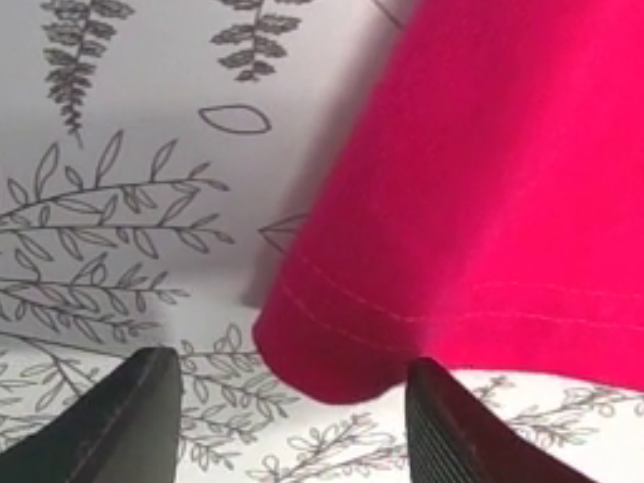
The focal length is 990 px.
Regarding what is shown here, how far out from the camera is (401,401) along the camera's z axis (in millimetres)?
180

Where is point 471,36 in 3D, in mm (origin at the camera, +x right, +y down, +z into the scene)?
(17, -23, 112)

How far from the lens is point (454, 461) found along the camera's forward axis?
0.100 metres

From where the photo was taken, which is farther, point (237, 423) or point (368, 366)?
point (237, 423)

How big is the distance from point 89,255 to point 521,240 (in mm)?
60

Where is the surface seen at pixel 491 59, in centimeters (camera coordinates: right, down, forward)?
(1.9, -2.1, 11.3)

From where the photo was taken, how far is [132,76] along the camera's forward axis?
11.7 centimetres

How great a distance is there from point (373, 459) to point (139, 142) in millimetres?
94

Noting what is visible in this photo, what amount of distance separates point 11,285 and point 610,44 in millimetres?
86

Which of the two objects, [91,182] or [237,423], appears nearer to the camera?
[91,182]

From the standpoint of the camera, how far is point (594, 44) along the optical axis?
0.112 m

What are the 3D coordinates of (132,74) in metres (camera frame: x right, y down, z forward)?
(-0.023, -0.020, 0.117)

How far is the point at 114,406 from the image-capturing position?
0.376 ft

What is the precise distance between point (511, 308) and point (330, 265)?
31 millimetres

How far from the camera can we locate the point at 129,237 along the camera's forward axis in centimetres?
13.6

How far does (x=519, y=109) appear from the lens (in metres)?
0.116

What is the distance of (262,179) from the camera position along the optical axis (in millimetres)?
134

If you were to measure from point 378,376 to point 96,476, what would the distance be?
62 mm

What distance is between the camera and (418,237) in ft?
0.419

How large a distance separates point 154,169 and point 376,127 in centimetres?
3.0
